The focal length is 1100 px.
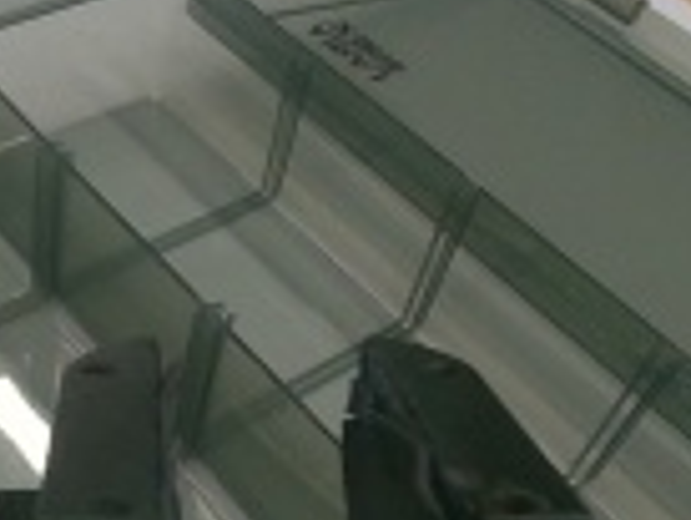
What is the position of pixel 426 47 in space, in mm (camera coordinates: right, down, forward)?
(20, -57, 314)

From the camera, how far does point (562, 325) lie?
219mm

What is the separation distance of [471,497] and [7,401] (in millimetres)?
150

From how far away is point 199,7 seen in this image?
261 millimetres

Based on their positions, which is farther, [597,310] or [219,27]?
[219,27]

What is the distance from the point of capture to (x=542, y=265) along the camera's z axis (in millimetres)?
218

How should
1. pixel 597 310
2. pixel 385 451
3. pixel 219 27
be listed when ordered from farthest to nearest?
1. pixel 219 27
2. pixel 597 310
3. pixel 385 451

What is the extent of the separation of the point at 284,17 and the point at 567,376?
0.418 ft

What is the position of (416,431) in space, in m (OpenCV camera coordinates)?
(0.005, 0.014, 0.089)

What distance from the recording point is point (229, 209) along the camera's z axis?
26.0 cm

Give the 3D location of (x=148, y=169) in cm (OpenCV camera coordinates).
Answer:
(-4.8, -2.2, 26.4)

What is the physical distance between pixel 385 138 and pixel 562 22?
12.7 cm

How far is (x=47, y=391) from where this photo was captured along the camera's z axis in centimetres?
21.2

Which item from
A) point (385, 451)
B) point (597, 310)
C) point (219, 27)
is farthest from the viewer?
point (219, 27)

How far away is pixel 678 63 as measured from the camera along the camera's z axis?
343 mm

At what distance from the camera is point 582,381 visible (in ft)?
0.72

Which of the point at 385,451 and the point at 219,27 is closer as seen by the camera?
the point at 385,451

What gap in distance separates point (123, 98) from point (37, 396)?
94 mm

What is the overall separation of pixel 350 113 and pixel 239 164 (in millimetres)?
40

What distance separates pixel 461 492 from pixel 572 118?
246 millimetres

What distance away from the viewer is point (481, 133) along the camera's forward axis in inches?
11.78

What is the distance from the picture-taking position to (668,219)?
0.966 ft
